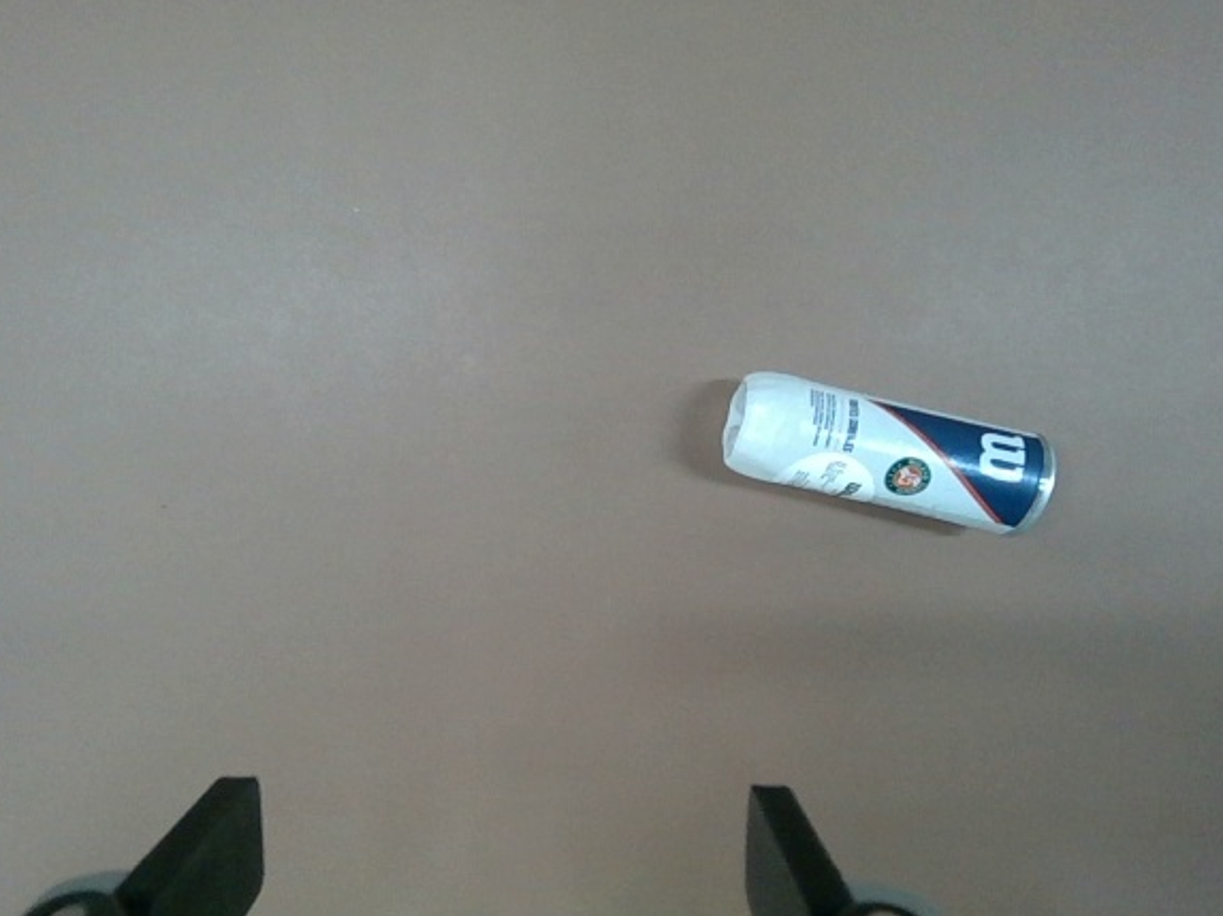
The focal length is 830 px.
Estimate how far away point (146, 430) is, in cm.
63.7
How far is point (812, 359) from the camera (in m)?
0.618
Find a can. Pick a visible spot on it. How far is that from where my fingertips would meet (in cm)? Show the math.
Where the fingertips would meet: pixel (505, 832), depth ≈ 16.4 cm
Can: pixel (799, 434), depth ≈ 55.4 cm
Forward = object depth − fingertip depth = 55.4 − 16.4 = 39.0 cm
Right of the fingertips ≈ 17.2 cm
Down from the fingertips ≈ -11.9 cm
Total distance = √(forward² + right² + down²) = √(39.0² + 17.2² + (-11.9)²) = 44.3 cm
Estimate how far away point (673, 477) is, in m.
0.633
